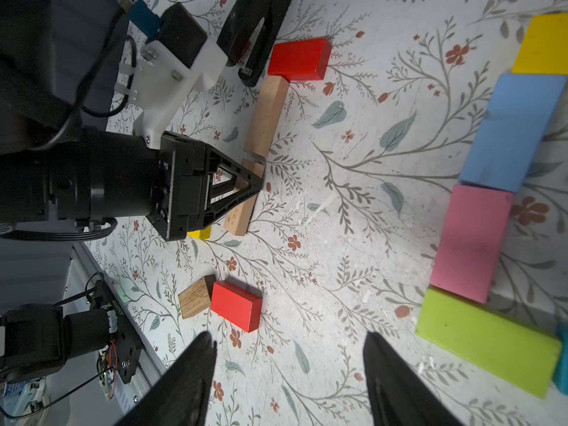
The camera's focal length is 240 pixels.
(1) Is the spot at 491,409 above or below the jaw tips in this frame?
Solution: below
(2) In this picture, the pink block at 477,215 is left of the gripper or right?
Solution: right
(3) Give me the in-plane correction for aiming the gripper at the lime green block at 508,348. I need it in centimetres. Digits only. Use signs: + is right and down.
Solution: [11.6, 3.2]
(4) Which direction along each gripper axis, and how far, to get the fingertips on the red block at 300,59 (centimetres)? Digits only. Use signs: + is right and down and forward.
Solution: [0.7, -10.5, 19.5]
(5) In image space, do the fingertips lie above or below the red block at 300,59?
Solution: below
